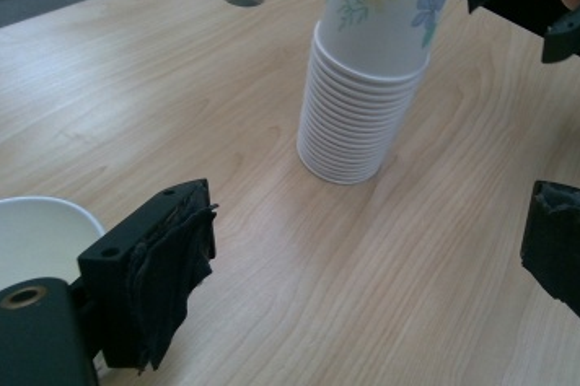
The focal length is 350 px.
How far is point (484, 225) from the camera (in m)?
0.277
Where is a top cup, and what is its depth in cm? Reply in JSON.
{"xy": [377, 28], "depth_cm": 17.5}
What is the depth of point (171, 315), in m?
0.074
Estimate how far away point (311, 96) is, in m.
0.229
